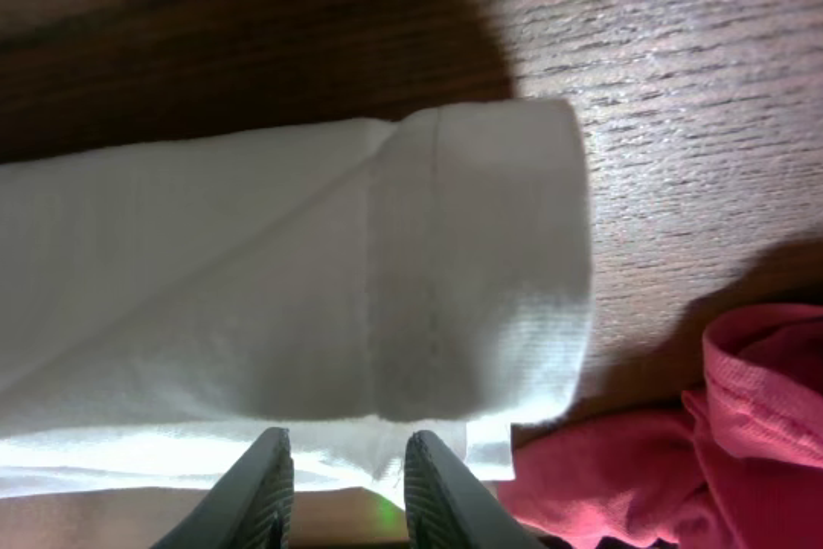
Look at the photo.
lateral move to align with the cloth @ <712, 475>:
0.099 metres to the right
lens-to-cloth @ <712, 475> distance:
0.133 metres
